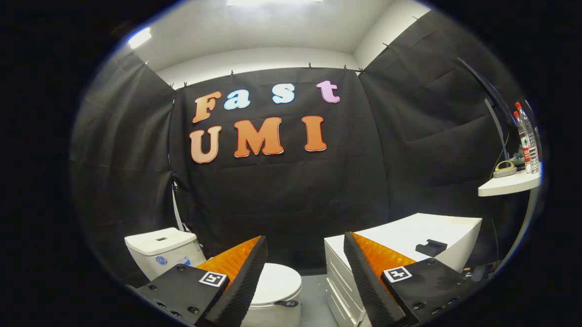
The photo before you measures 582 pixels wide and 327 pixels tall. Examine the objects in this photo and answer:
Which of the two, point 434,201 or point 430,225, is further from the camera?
point 434,201

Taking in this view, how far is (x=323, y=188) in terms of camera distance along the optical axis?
1.193 meters

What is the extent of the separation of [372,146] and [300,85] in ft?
2.923

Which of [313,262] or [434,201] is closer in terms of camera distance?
[434,201]

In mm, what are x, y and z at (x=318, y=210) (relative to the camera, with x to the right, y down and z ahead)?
(207, 409, 1170)

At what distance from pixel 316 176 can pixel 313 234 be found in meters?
0.518

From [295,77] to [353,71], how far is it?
0.653 metres

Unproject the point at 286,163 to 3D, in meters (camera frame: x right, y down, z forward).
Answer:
(-0.034, 0.004, 1.222)

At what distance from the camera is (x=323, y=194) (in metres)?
1.187

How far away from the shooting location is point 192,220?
4.190 ft

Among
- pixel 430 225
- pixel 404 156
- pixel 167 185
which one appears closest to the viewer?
pixel 430 225

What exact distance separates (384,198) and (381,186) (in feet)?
0.409

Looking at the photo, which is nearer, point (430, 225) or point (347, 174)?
point (430, 225)

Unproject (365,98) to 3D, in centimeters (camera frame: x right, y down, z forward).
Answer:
(68.7, -71.5, 131.4)

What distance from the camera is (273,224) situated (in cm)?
116.4

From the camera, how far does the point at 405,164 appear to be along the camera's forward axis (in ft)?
3.345

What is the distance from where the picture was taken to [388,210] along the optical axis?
1.148 meters

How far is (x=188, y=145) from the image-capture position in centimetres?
129.7

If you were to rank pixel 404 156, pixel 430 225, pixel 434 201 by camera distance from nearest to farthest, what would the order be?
pixel 430 225 < pixel 434 201 < pixel 404 156

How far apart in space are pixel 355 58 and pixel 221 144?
262.5 cm

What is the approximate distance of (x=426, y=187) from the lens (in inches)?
32.32

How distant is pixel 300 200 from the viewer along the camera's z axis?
3.872ft

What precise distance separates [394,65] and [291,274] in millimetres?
1803
